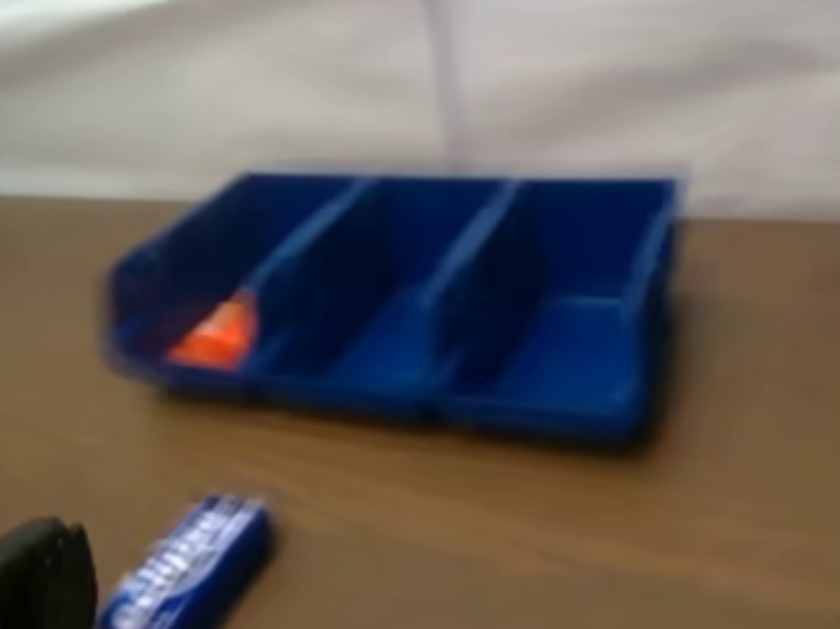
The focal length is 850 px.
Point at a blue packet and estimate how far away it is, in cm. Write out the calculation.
Location: (168, 607)
Opposite edges: (148, 560), (224, 617)
Size in the image = √((224 - 148)² + (617 - 560)²) = 95 px
Real size ≈ 3.9 cm
Distance from the camera = focal length × real size / size in the image = 850 × 3.9 / 95 = 34.9 cm
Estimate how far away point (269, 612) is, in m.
0.345
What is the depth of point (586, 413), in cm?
37.8
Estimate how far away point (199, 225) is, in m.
0.524
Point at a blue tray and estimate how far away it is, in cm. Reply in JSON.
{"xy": [459, 295], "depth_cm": 41.9}
